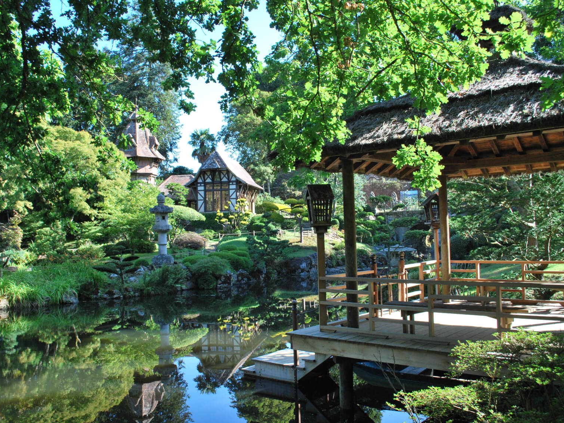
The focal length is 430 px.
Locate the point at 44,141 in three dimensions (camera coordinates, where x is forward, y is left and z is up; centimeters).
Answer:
(747, 418, 124)

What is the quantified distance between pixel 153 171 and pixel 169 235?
11.6 m

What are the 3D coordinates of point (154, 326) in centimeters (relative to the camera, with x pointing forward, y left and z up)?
(1232, 367, -331)

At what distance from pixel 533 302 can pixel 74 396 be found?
7588 millimetres

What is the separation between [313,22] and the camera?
6.12 m

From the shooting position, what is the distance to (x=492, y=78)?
616 centimetres

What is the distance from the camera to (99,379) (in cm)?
792

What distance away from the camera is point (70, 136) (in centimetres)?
2286

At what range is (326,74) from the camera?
6.50m

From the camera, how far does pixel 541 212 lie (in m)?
10.9

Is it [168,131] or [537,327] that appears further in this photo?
[168,131]

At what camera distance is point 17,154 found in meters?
5.78

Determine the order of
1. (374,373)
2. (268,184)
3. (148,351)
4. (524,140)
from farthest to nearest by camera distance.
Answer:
(268,184) → (148,351) → (374,373) → (524,140)

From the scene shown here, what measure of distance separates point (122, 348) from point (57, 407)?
3332 mm

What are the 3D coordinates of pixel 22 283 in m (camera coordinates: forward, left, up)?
(15.53, 9.50, -2.64)

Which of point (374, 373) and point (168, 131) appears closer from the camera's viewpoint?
point (374, 373)

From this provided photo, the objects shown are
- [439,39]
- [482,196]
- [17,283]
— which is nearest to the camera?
[439,39]

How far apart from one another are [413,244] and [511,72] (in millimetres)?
20518

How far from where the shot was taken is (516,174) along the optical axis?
887 centimetres

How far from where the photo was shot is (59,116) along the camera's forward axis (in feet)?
20.8

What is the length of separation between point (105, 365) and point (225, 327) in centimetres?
390

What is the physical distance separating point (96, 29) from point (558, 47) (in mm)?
7478

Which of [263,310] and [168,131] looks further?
[168,131]
